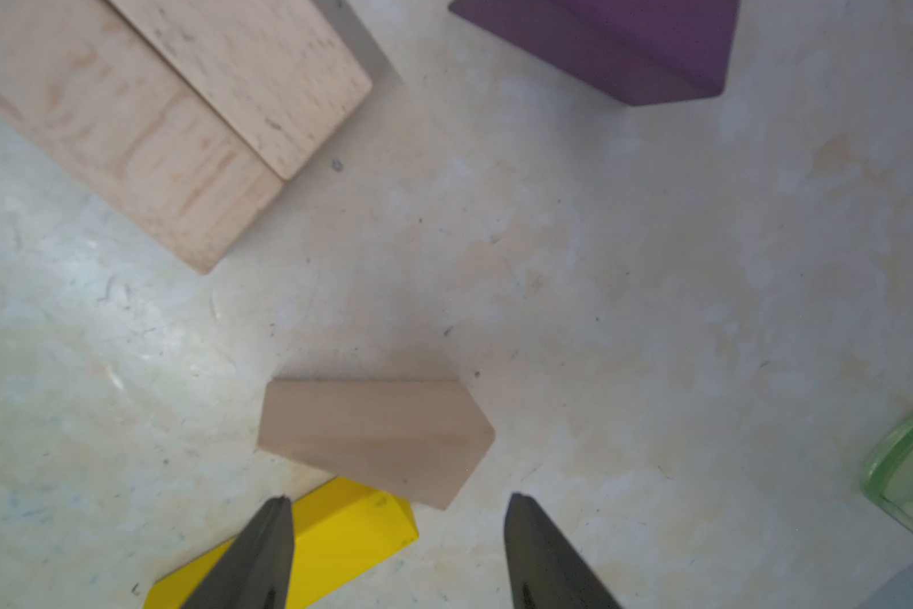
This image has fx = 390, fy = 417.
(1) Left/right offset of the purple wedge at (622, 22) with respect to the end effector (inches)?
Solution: Just about 1.8 inches to the right.
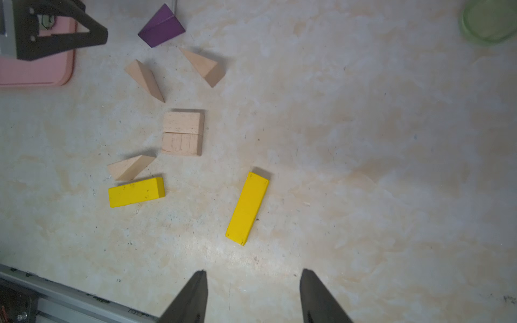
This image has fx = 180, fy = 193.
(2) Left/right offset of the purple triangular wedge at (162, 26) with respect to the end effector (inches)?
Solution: Just about 5.5 inches to the left.
